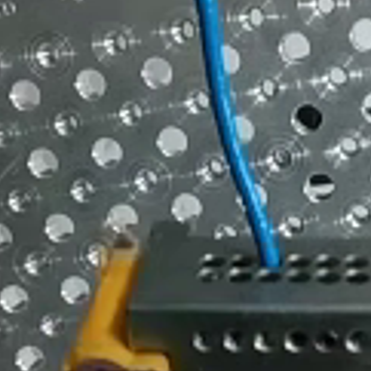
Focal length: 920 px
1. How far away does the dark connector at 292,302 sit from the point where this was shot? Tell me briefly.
I'd estimate 113 mm.
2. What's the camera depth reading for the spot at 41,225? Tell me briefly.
The spot at 41,225 sits about 286 mm away.
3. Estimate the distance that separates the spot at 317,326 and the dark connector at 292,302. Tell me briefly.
roughly 4 mm
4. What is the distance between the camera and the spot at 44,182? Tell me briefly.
283 mm, roughly.
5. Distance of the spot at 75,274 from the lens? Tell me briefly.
287 mm.
